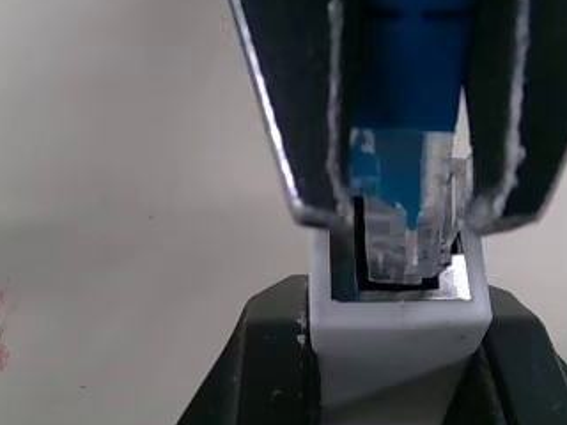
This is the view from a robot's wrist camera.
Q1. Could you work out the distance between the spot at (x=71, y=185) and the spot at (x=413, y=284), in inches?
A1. 2.8

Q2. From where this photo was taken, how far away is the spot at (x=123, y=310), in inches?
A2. 4.2

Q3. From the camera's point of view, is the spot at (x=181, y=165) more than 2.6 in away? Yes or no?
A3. yes

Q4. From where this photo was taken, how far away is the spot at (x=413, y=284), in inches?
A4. 2.8

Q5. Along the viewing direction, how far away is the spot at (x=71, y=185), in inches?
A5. 4.7

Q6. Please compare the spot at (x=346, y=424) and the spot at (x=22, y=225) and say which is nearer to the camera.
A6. spot at (x=346, y=424)

